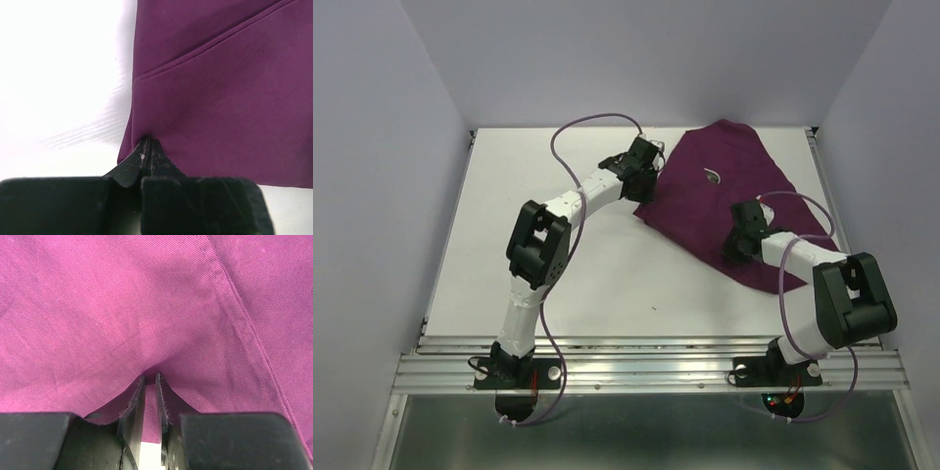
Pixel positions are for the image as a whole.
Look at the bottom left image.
The horizontal offset in the image from the tool tip to the cloth at (122, 308) is 19 millimeters to the left.
